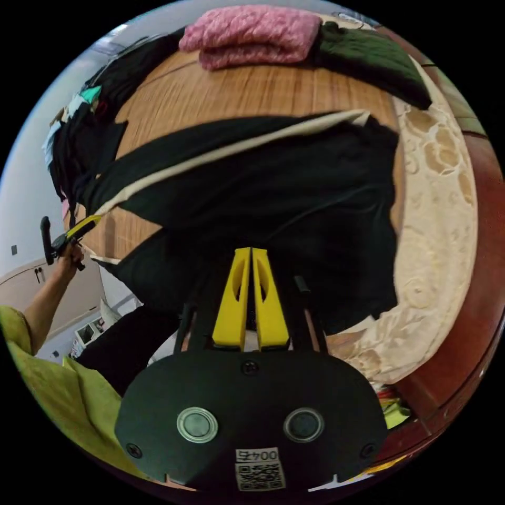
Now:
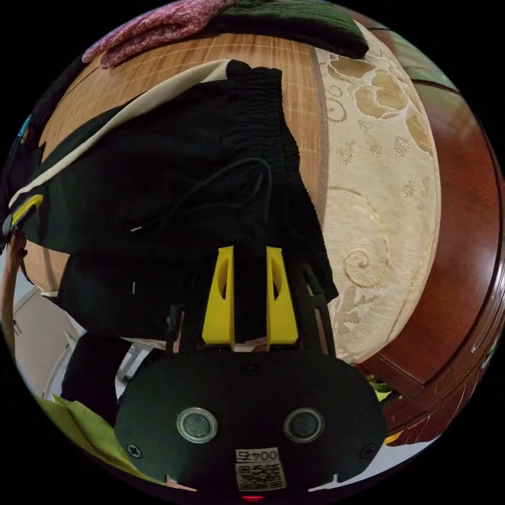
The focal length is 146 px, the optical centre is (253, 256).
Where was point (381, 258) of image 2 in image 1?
[431, 286]
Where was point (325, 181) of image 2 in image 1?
[402, 221]
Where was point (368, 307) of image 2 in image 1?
[416, 326]
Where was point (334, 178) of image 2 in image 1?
[407, 219]
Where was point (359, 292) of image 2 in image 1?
[411, 313]
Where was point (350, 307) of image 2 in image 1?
[403, 325]
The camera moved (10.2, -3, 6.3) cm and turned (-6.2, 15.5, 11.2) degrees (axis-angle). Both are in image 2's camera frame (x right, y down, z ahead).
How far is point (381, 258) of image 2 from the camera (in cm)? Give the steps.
Match in image 1: (431, 286)
Lens distortion: too large to triangulate
Depth ~ 18.1 cm
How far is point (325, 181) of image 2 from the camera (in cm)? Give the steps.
Match in image 1: (402, 221)
Lens distortion: too large to triangulate
Depth ~ 18.6 cm
